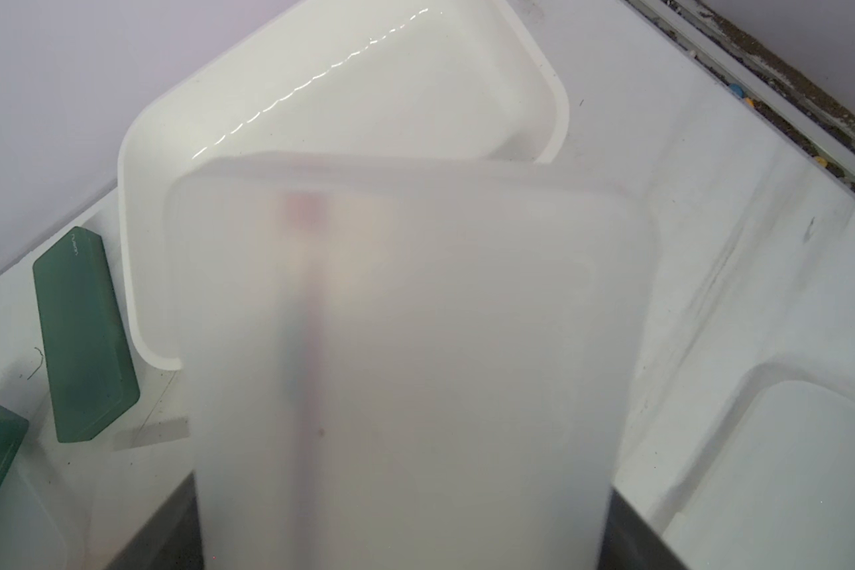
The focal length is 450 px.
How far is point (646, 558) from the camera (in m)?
0.07
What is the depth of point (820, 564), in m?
0.22
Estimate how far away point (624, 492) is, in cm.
26.2
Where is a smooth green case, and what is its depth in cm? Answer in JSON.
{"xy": [95, 389], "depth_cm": 39.8}
